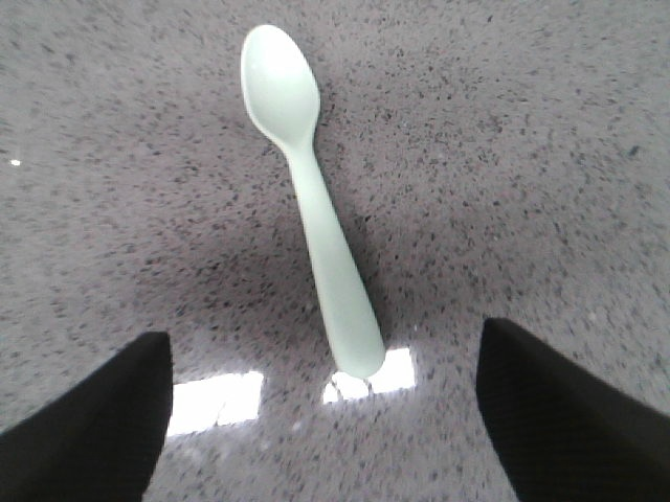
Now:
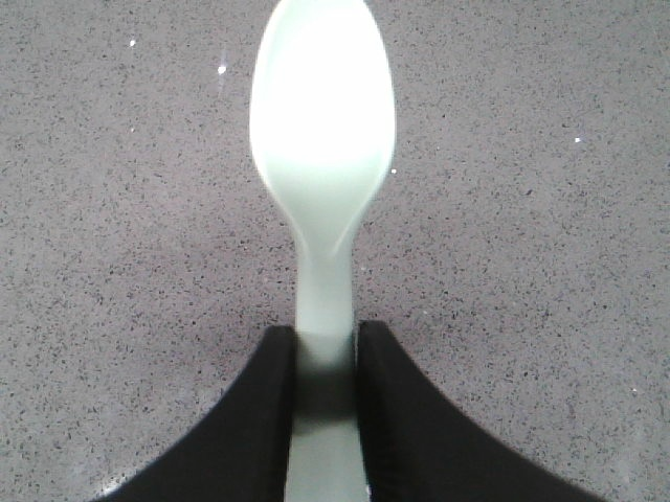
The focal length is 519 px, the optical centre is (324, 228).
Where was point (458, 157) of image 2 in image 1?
[513, 93]
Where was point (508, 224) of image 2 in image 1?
[595, 208]
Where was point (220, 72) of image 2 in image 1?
out of view
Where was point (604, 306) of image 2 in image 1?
out of view
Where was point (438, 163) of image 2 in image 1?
[479, 106]
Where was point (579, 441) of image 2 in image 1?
out of view
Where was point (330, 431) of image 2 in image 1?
moved
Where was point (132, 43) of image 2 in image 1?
out of view
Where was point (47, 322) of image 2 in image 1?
out of view
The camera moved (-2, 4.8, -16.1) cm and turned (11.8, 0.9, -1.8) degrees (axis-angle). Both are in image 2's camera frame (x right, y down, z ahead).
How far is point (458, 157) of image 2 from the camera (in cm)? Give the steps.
Same point in image 1: (513, 93)
Lens distortion: small
Corrected for the turn = (513, 93) rotated by (-11.8, -0.9, 1.8) degrees = (501, 209)
Disparity in y = 209 − 157 = 52 px
Pixels from centre = 209 − 228 = -19 px
Depth = (focal length × move down − pixels from centre × move ahead) / disparity = (519 × 4.8 − (-19) × (-16.1)) / 52 = (2491.2 − 305.9) / 52 = 2185.3 / 52 = 42.0 cm
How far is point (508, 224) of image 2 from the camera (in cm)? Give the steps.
Same point in image 1: (595, 208)
Lens distortion: small
Corrected for the turn = (595, 208) rotated by (-11.8, -0.9, 1.8) degrees = (587, 324)
Disparity in y = 324 − 224 = 100 px
Pixels from centre = 324 − 228 = 96 px
Depth = (focal length × move down − pixels from centre × move ahead) / disparity = (519 × 4.8 − 96 × (-16.1)) / 100 = (2491.2 − (-1545.6)) / 100 = 4036.8 / 100 = 40.4 cm
